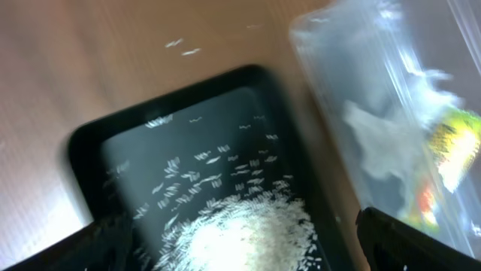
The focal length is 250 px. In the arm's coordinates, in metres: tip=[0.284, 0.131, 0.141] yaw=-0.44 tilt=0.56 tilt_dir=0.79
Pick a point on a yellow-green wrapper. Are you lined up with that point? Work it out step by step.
Yellow-green wrapper: at (455, 139)
Spot straight below the gripper: (209, 180)
Error right in the image: about 0.244 m
Error up in the image: about 0.043 m
Image right, in the arm's axes = (cos(yaw), sin(yaw)) = (cos(-0.44), sin(-0.44)) = (0.905, -0.426)
Image up, in the arm's axes = (-sin(yaw), cos(yaw)) = (0.426, 0.905)
Move = error right * image right + error up * image up = 0.244 * (0.905, -0.426) + 0.043 * (0.426, 0.905) = (0.239, -0.065) m
Target = tip + move = (0.284, 0.131) + (0.239, -0.065) = (0.523, 0.066) m
Distance to move = sqrt(0.239^2 + (-0.065)^2) = 0.248 m
Lined up (within 0.02 m)? 0.248 >= 0.02, so no
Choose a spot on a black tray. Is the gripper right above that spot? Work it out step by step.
Black tray: at (174, 95)
Spot straight below the gripper: (209, 180)
Error right in the image: about -0.036 m
Error up in the image: about 0.083 m
Image right, in the arm's axes = (cos(yaw), sin(yaw)) = (cos(-0.44), sin(-0.44)) = (0.905, -0.426)
Image up, in the arm's axes = (-sin(yaw), cos(yaw)) = (0.426, 0.905)
Move = error right * image right + error up * image up = -0.036 * (0.905, -0.426) + 0.083 * (0.426, 0.905) = (0.003, 0.090) m
Target = tip + move = (0.284, 0.131) + (0.003, 0.090) = (0.287, 0.221) m
Distance to move = sqrt(0.003^2 + 0.090^2) = 0.090 m
Lined up (within 0.02 m)? 0.090 >= 0.02, so no
